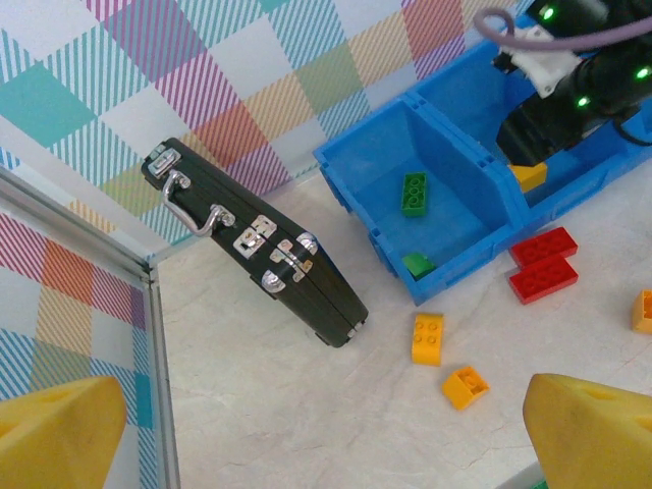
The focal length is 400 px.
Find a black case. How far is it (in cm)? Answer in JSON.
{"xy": [281, 257], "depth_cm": 35.4}
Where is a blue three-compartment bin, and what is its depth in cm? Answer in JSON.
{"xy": [438, 129], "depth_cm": 49.4}
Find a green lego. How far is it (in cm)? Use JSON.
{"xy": [415, 182], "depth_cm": 57.8}
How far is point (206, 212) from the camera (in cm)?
41.9
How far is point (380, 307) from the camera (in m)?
0.529
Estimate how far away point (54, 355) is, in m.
0.512
